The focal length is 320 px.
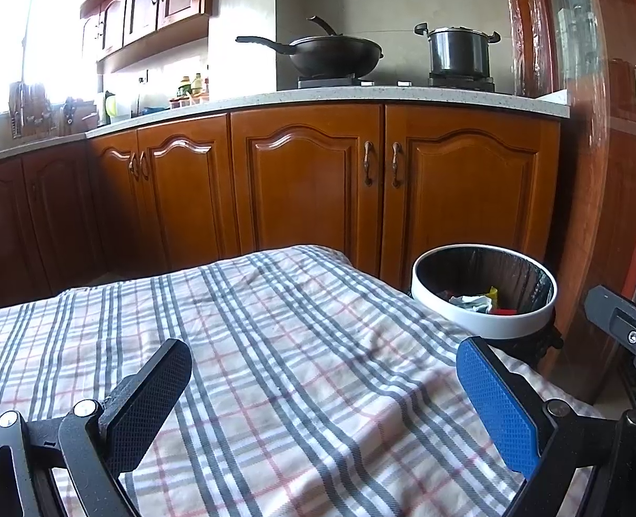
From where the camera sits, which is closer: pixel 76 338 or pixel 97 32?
pixel 76 338

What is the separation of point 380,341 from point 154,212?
1103mm

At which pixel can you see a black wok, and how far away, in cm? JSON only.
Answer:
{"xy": [331, 54], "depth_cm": 86.1}

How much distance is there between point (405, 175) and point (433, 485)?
71.2 cm

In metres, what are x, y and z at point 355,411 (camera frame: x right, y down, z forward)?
(0.029, 0.120, 0.233)

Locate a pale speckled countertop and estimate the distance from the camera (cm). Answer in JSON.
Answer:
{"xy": [389, 98], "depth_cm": 68.5}

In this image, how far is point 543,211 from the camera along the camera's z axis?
25.92 inches

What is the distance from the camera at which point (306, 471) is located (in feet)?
0.596

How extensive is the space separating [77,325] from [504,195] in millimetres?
878

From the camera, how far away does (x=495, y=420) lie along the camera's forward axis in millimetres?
74

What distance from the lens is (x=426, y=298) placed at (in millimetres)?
360

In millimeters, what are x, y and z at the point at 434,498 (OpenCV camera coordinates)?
(73, 153, 155)

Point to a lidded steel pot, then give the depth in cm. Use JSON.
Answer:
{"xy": [457, 51], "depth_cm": 75.7}

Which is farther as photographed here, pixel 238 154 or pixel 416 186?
pixel 238 154

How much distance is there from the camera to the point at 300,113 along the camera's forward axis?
79.6 centimetres

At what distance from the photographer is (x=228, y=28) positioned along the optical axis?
1.054m

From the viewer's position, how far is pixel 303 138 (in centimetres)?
82.2

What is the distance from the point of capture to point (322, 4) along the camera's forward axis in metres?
1.106

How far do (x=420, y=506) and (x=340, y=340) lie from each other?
19.0 cm

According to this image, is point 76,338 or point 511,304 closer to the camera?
point 76,338
